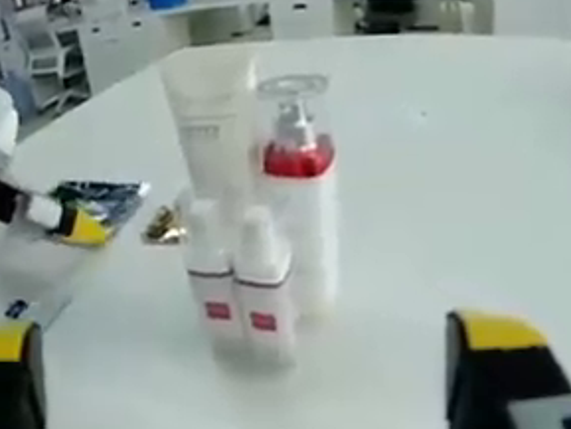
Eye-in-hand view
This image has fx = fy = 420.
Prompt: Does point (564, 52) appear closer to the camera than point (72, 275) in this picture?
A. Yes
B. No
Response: B

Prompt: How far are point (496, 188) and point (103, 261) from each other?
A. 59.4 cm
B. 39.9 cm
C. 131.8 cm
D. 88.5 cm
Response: B

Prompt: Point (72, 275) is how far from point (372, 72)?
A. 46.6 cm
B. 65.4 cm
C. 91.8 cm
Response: B

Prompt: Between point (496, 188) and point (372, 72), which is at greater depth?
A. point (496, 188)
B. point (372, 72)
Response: B

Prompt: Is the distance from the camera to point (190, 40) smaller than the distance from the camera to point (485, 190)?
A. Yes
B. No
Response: B

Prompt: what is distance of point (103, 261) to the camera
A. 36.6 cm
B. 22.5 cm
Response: A

